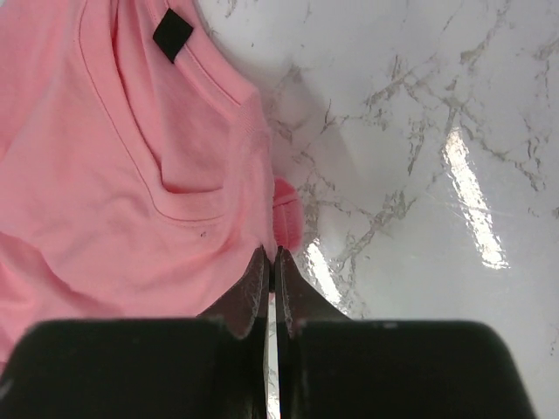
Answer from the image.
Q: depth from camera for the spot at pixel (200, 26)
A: 0.176 m
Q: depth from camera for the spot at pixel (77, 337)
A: 0.033 m
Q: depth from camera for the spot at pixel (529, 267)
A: 0.155 m
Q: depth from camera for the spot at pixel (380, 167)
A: 0.167 m
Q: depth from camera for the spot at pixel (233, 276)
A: 0.206 m
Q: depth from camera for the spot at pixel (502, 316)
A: 0.165 m
